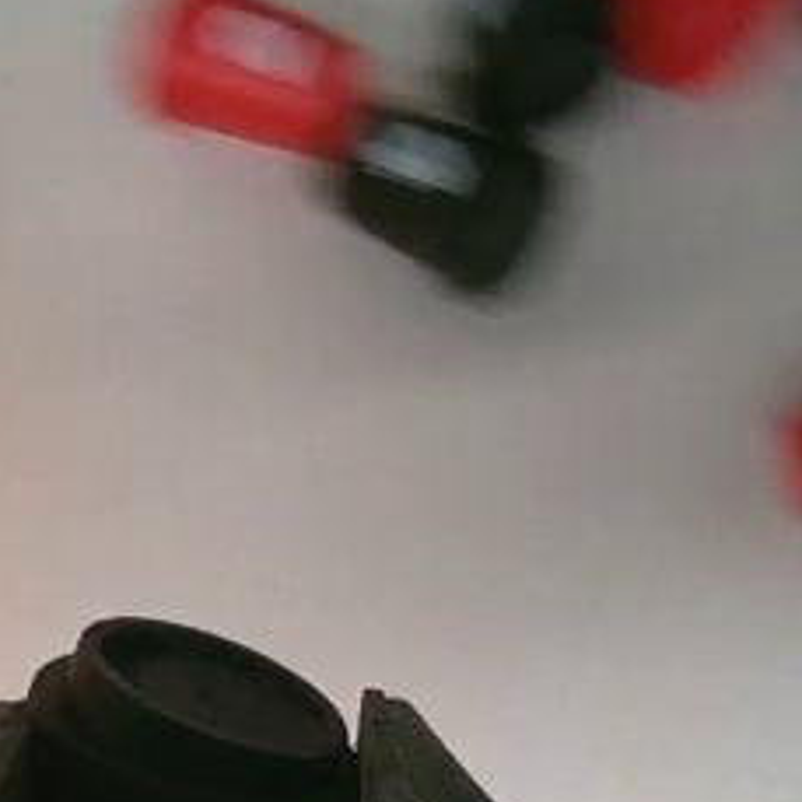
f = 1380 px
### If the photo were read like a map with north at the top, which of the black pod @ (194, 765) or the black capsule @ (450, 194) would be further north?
The black capsule

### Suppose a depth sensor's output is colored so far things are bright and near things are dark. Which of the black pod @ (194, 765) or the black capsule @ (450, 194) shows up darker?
The black pod

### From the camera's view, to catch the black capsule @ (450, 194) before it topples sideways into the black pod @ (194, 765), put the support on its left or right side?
Left

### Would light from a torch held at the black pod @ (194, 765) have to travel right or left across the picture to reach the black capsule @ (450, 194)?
Right

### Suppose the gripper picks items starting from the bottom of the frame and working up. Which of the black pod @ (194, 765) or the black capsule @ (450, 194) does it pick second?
The black capsule

